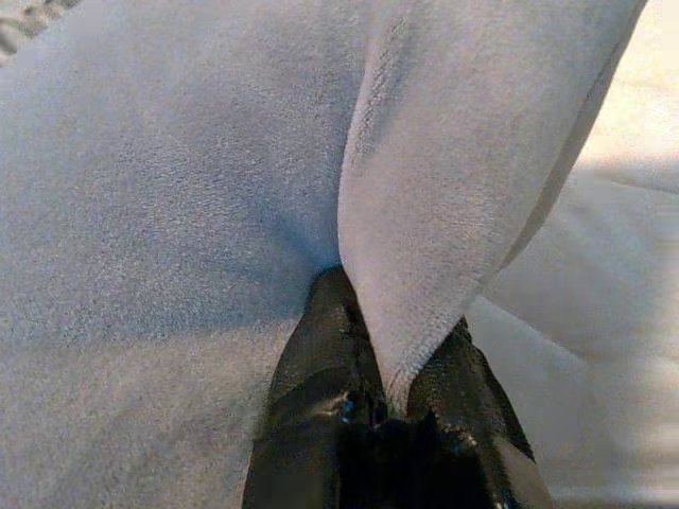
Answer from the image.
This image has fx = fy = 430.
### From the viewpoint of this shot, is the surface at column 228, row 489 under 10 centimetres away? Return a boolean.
true

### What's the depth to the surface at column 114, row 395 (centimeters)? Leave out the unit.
7.4

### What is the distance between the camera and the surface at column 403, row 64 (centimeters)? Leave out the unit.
7.4

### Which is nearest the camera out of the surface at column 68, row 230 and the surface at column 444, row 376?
surface at column 444, row 376

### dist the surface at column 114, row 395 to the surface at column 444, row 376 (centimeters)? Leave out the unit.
5.5

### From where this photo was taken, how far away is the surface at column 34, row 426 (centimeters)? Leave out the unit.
7.1

